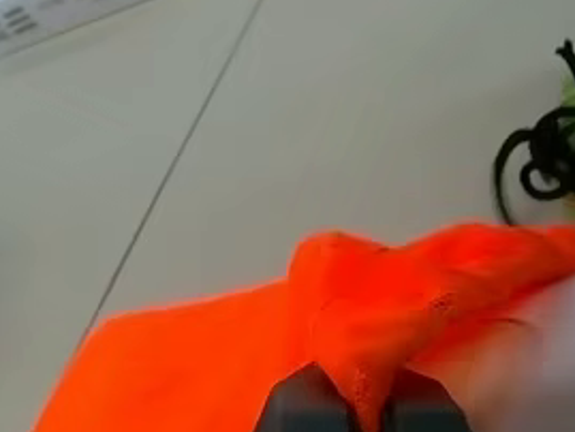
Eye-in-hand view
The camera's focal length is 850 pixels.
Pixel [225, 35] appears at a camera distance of 401 millimeters.
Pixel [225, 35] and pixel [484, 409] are 327 millimeters apart.
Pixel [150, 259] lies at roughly 309 millimeters from the camera.
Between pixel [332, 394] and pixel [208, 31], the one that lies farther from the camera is pixel [208, 31].
